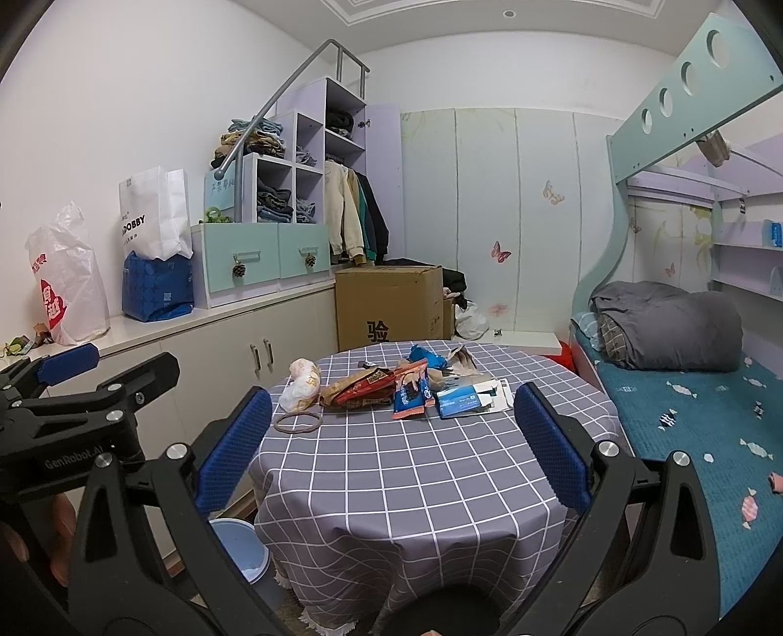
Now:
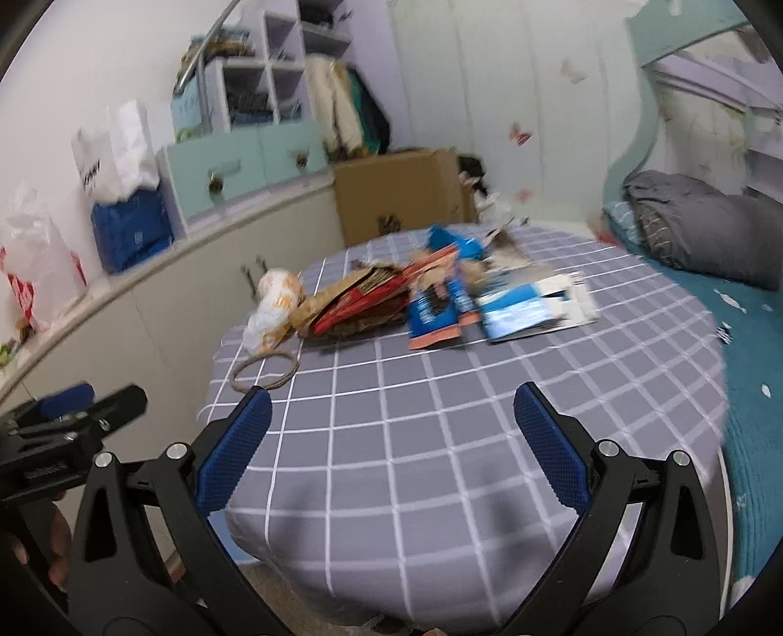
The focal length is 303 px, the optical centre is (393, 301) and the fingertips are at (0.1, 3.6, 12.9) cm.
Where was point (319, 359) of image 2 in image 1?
[336, 419]
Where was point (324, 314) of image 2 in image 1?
[343, 392]
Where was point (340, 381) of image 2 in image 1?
[350, 432]
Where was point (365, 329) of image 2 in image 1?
[365, 404]
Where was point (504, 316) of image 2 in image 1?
[451, 403]
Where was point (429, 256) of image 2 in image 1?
[410, 365]
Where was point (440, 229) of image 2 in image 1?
[418, 346]
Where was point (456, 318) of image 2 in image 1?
[423, 402]
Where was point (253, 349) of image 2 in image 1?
[289, 408]
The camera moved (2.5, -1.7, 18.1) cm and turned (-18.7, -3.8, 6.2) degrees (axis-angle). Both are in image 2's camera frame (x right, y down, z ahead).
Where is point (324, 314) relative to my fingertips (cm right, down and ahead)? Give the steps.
Same point in image 1: (343, 392)
Lens distortion: small
With the camera's turn undone = (343, 392) rotated by (18.7, 3.8, -6.2) degrees = (370, 294)
Shift in x = 370 - 324 = 46 px
Pixels from centre = 370 - 393 = -23 px
Depth = (focal length · move right - pixels from centre · move ahead) / shift = (303 · 2.5 - (-23) · 18.1) / 46 = (757.5 - (-416.3)) / 46 = 1173.8 / 46 = 25.5 cm
Right of the camera = (x - centre x) · depth / focal length = (324 - 393) · 25.5 / 303 = -5.8 cm
Down from the camera = (y - centre y) · depth / focal length = (314 - 301) · 25.5 / 303 = 1.1 cm
Offset = (right, down, depth) - fingertips = (-5.8, 1.1, 25.5) - (0.1, 3.6, 12.9) = (-5.9, -2.5, 12.6) cm
Would the fingertips close on that exact spot? no
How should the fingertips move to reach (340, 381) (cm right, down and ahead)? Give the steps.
Same point in image 1: (350, 432)
Lens distortion: too large to triangulate
Estimated depth ≈ 24.2 cm
Right of the camera ≈ -4.3 cm
Down from the camera ≈ 6.6 cm
Offset = (right, down, depth) - fingertips = (-4.3, 6.6, 24.2) - (0.1, 3.6, 12.9) = (-4.4, 3.0, 11.3) cm
Would the fingertips close on that exact spot? no
